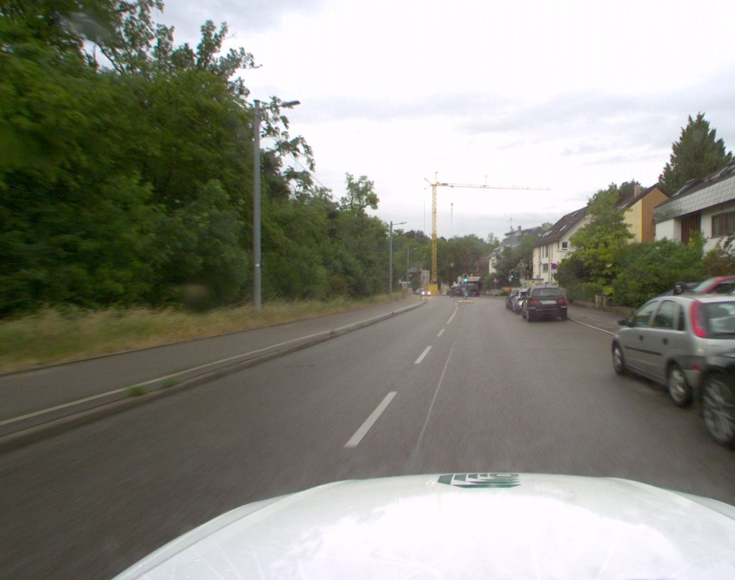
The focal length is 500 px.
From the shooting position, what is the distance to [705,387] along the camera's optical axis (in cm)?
447

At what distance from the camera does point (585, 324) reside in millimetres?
18051

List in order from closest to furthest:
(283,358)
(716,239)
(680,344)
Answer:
(680,344) < (283,358) < (716,239)

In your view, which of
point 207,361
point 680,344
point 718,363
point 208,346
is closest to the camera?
point 718,363

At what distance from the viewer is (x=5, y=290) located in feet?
48.2

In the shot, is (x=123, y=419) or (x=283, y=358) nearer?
(x=123, y=419)

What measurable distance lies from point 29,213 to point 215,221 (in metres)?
6.00

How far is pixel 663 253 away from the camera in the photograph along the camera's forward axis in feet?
69.2

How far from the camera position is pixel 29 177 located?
1580cm

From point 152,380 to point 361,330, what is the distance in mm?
11270

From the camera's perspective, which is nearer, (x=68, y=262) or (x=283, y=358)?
(x=283, y=358)

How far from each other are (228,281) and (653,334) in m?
18.1

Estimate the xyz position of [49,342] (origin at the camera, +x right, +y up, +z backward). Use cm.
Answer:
(-650, -109, -1223)

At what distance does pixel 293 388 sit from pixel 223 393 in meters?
1.03

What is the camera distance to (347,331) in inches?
751

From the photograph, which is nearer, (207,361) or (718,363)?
(718,363)

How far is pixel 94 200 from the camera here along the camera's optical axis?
1799 cm

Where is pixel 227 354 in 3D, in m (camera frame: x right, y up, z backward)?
(-2.98, -1.44, -12.13)

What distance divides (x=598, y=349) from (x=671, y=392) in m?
5.67

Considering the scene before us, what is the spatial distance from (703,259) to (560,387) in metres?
19.6

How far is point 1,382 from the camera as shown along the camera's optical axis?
9.20 meters

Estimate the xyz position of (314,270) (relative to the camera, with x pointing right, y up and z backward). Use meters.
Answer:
(-2.83, 1.19, -31.59)

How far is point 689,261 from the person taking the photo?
20.4 meters
